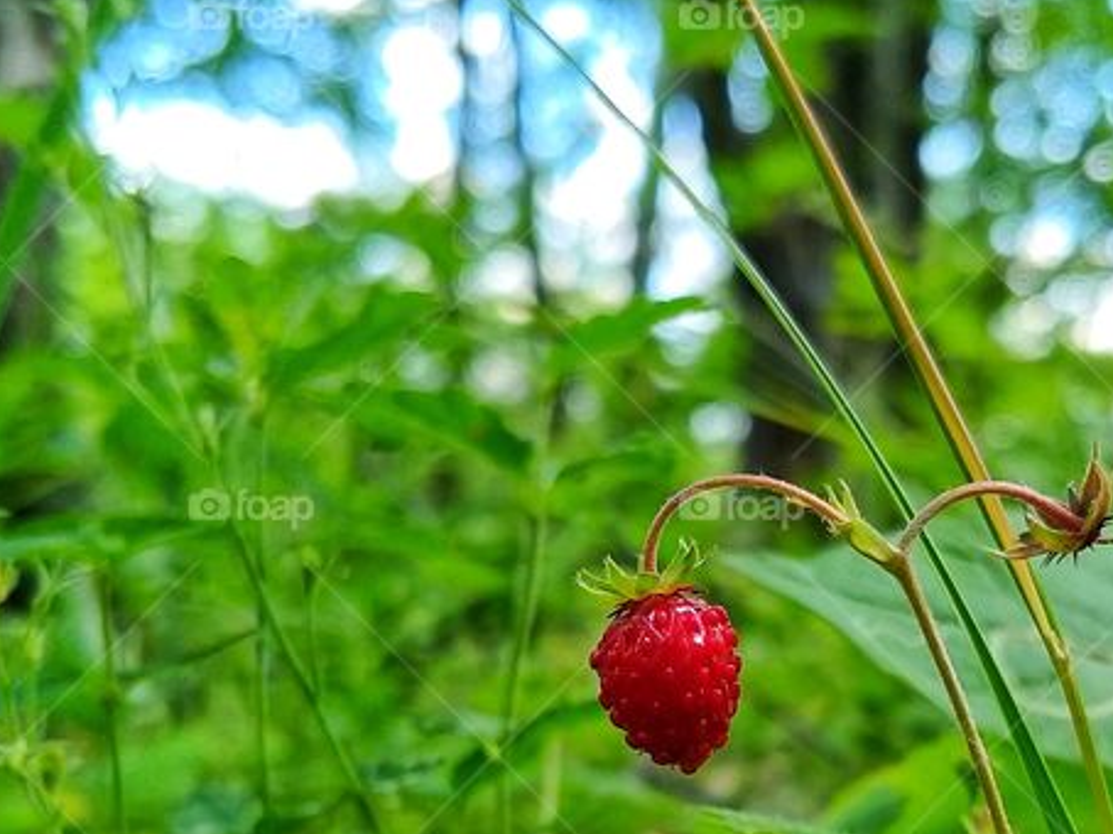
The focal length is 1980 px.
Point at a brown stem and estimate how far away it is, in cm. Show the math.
Pixel: (736, 484)
Edges: (645, 531), (837, 504)
Size in pixels = √((837 − 645)² + (531 − 504)²) = 194 px
True size ≈ 1.3 cm
Distance from the camera = focal length × true size / size in pixels = 1980 × 1.3 / 194 = 13.3 cm
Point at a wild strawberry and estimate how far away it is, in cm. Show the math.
Pixel: (670, 675)
Edges: (658, 589), (685, 771)
Size in pixels = √((685 − 658)² + (771 − 589)²) = 184 px
True size ≈ 1.3 cm
Distance from the camera = focal length × true size / size in pixels = 1980 × 1.3 / 184 = 14.0 cm
